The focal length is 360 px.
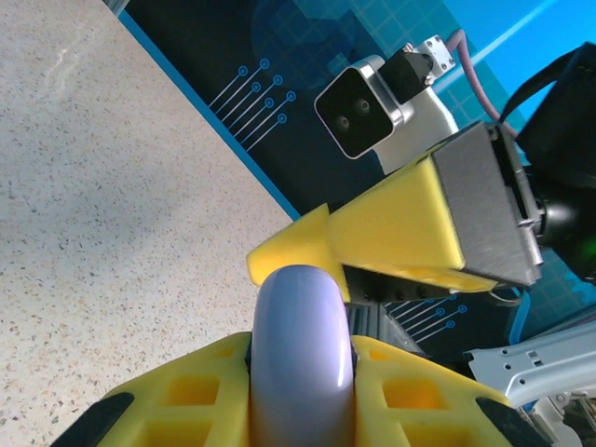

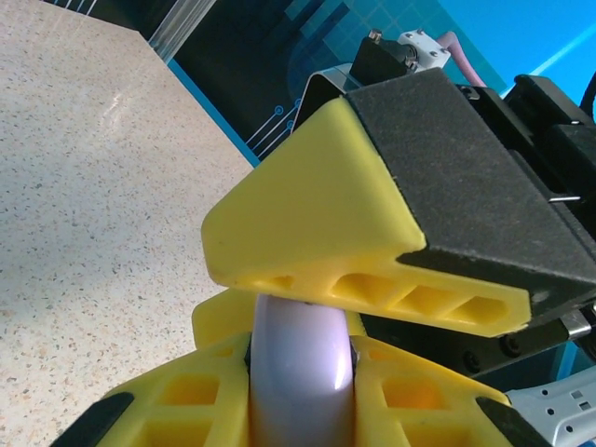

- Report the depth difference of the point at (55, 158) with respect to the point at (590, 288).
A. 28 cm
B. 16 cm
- A
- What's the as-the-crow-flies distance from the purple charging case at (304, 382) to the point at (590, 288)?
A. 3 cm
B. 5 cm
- B
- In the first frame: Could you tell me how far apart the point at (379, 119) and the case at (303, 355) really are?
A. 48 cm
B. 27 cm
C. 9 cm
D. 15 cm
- D
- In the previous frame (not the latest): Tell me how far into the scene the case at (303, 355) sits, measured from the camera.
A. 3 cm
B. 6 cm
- B
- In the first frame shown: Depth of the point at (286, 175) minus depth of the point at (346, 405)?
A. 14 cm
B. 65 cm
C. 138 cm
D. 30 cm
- B
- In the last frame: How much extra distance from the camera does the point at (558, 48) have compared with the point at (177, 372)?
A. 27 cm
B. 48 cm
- B
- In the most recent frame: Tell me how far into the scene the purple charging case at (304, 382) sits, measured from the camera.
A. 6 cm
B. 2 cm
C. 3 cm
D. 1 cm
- A
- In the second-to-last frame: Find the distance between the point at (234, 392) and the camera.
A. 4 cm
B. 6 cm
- B
